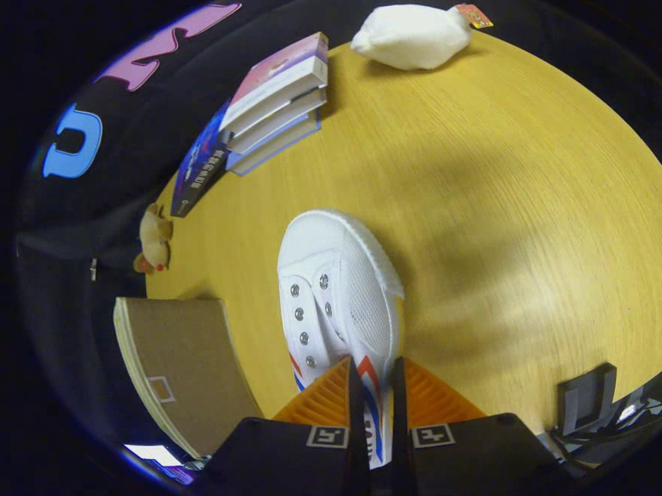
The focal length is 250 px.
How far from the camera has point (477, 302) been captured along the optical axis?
0.558ft

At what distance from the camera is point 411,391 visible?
0.303ft

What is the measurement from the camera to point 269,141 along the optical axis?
316 millimetres

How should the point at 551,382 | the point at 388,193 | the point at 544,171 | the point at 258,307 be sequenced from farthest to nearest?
the point at 258,307
the point at 388,193
the point at 544,171
the point at 551,382

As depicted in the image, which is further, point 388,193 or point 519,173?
point 388,193

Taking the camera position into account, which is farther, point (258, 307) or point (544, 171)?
point (258, 307)

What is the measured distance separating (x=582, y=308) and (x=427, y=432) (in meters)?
0.178

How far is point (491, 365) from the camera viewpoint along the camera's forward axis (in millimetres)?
151

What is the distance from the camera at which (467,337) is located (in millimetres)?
169

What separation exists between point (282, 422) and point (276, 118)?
1.143 ft

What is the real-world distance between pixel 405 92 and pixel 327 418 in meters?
0.359

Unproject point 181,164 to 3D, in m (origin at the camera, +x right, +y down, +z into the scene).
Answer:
(-0.399, -0.248, 0.525)

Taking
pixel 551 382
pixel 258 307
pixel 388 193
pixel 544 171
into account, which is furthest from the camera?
pixel 258 307

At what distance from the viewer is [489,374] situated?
150 mm

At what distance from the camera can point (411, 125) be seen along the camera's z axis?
0.231m

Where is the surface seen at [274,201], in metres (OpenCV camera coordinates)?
(-0.079, -0.072, 0.327)

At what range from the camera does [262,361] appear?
30.5 centimetres

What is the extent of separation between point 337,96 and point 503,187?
11.19 inches

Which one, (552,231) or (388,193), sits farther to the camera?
(388,193)

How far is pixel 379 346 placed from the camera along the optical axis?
0.401 ft

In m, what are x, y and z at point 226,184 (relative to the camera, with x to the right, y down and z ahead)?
(-0.198, -0.135, 0.419)

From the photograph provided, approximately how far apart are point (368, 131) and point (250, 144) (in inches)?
6.95

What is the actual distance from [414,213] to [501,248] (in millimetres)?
85
